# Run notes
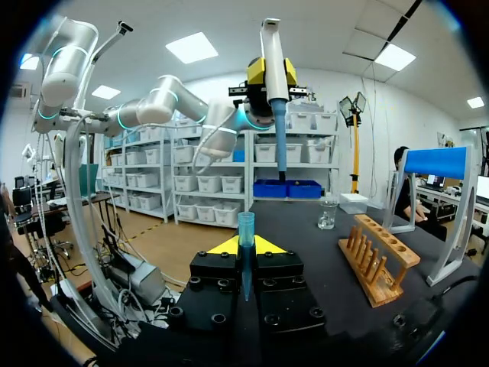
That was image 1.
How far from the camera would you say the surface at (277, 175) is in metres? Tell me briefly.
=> Somewhere near 2.49 m.
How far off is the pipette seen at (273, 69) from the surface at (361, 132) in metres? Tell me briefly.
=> 2.71 m or so.
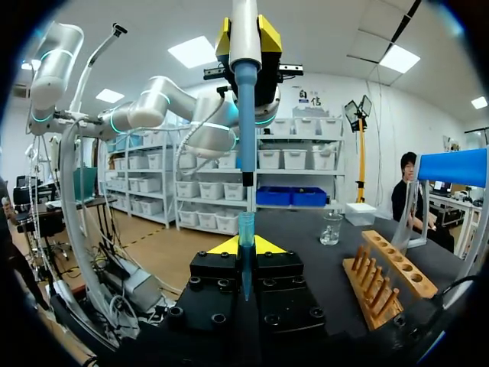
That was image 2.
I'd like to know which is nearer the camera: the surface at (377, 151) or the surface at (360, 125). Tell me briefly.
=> Going with the surface at (360, 125).
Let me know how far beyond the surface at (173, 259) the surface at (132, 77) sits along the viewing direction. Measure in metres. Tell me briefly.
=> The surface at (132, 77) sits 0.49 m further back.
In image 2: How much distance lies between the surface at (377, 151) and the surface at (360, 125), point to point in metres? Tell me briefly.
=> The distance is about 0.90 m.
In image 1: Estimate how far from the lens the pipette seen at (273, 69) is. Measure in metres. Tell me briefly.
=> It's roughly 0.15 m from the lens.
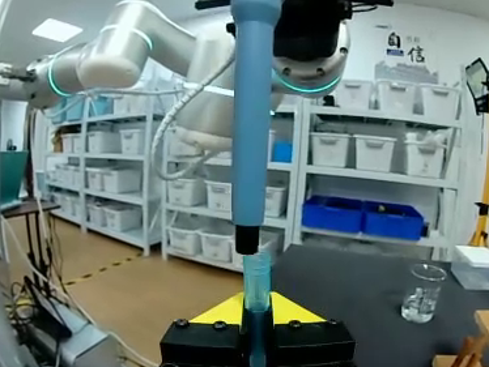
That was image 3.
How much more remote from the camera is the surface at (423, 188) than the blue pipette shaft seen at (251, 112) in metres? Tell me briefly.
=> Something like 1.92 m.
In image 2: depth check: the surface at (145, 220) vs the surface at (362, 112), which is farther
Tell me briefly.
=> The surface at (145, 220) is further away.
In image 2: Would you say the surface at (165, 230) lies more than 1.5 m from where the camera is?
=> Yes.
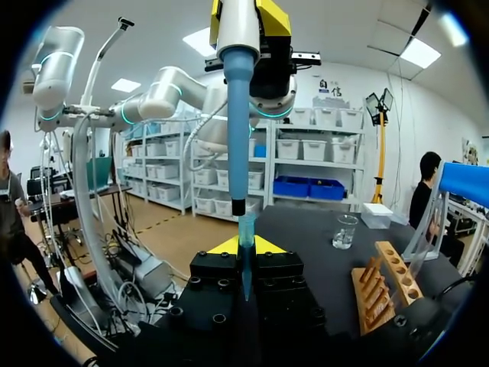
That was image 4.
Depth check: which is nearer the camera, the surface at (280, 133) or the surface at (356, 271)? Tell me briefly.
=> the surface at (356, 271)
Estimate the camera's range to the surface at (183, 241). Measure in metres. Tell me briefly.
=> The depth is 1.69 m.
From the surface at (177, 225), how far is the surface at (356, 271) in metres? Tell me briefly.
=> The distance is about 2.26 m.
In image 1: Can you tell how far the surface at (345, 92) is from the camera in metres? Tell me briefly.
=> Looks like 2.09 m.
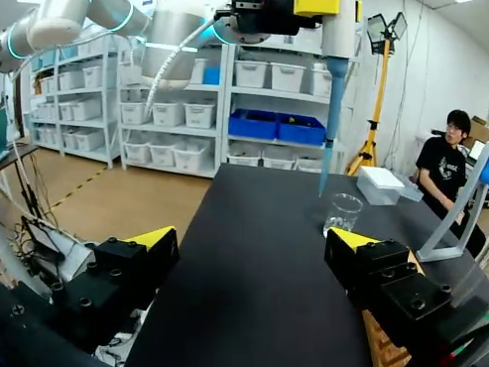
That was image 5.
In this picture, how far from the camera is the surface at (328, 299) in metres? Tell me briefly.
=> Roughly 0.26 m from the viewpoint.
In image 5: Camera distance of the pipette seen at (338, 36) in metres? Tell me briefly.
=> Somewhere near 0.13 m.
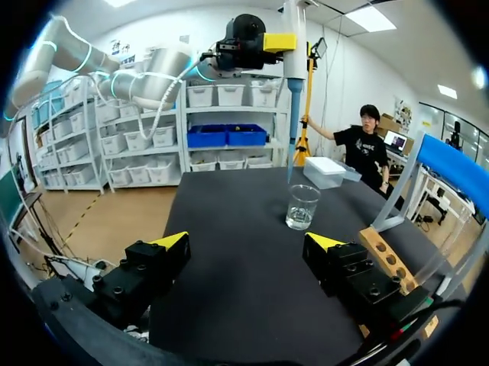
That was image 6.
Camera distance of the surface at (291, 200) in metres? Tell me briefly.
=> 0.31 m from the camera.
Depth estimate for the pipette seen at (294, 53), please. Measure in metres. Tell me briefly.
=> 0.14 m from the camera.
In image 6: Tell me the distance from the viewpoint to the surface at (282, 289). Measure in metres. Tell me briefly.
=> I'd estimate 0.20 m.
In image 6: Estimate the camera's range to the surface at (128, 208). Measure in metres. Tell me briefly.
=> 1.43 m from the camera.
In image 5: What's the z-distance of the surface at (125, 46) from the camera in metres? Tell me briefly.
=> Looks like 1.55 m.
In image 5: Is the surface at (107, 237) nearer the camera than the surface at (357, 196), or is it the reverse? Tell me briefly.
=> The surface at (357, 196) is the nearer one.
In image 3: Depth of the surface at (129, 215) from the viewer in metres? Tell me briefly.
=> The camera is 2.82 m from the surface at (129, 215).
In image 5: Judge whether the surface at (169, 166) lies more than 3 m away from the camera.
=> No.
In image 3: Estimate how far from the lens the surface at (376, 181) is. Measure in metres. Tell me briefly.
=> That's 2.17 m.
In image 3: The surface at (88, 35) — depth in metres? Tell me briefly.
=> It's about 3.12 m away.
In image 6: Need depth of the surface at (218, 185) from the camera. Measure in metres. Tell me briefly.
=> Approximately 0.49 m.
